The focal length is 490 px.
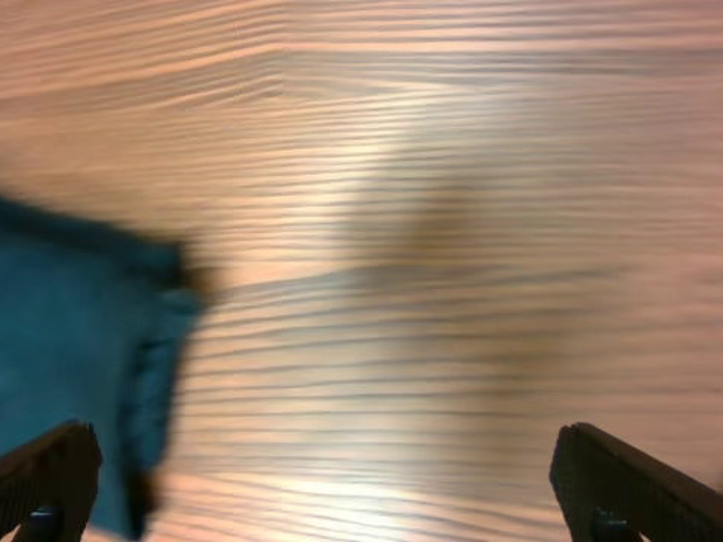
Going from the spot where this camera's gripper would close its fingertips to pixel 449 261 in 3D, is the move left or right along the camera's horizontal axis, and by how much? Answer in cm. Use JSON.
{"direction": "right", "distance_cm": 4.8}

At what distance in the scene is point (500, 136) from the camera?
21.8cm

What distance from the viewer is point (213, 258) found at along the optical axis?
0.247 m

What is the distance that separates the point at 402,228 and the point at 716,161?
0.130 metres

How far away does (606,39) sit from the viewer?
20.5 cm

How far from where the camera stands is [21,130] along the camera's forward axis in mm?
247

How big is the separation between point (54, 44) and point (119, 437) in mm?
208

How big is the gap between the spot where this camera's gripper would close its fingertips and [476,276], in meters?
0.153

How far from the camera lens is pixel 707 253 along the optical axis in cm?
21.7

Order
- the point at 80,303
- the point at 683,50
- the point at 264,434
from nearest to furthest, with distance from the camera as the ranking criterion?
the point at 683,50 < the point at 80,303 < the point at 264,434

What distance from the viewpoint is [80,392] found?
242 millimetres

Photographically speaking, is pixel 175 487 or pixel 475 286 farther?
pixel 175 487

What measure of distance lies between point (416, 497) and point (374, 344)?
0.284 feet

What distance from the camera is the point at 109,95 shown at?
0.237 meters

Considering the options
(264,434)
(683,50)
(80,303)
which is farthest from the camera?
(264,434)

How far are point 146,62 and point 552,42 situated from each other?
186 millimetres

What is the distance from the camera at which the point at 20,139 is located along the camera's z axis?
0.813 feet

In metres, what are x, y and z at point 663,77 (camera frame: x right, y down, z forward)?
(0.122, -0.078, 0.205)

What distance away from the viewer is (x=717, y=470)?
0.235 metres

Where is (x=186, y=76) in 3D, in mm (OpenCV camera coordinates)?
(-85, -95, 230)

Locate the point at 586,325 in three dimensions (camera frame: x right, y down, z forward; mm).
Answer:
(102, 25, 229)

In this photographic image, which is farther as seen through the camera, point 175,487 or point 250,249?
point 175,487

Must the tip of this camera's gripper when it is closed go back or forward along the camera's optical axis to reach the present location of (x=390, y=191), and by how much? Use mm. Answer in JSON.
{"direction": "forward", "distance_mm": 134}

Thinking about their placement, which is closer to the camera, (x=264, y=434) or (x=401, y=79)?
(x=401, y=79)

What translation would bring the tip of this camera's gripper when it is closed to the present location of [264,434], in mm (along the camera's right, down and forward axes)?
(-46, 54, 168)

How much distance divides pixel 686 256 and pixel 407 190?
0.122 meters

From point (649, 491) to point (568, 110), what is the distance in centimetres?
17.8
